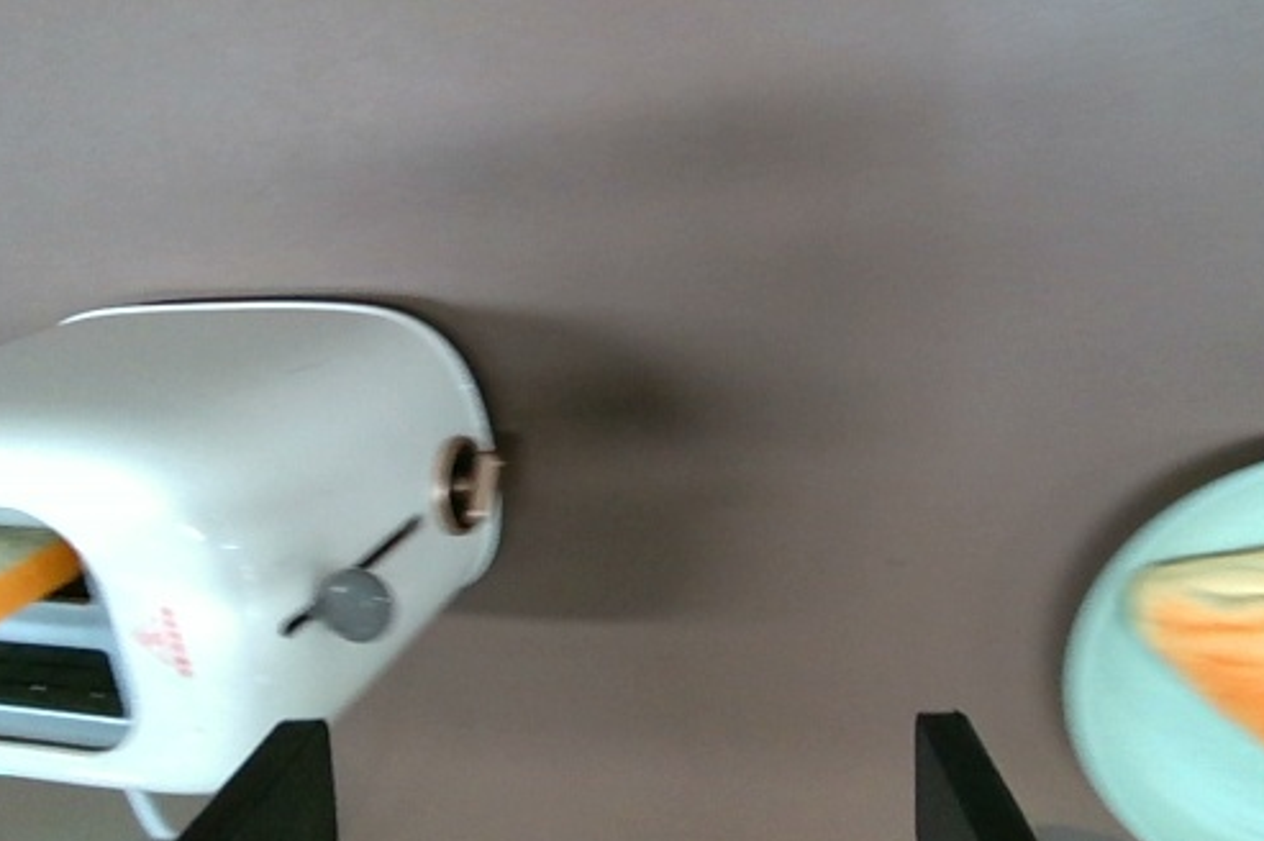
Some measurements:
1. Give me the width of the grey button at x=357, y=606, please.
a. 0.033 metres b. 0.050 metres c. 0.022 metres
c.
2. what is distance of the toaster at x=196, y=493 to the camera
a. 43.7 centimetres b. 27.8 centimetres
b.
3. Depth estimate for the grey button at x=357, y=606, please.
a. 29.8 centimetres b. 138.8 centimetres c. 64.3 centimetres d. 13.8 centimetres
a.
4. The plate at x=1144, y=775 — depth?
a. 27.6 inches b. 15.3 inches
b.
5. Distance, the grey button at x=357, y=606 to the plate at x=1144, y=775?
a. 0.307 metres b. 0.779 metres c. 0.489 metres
a.
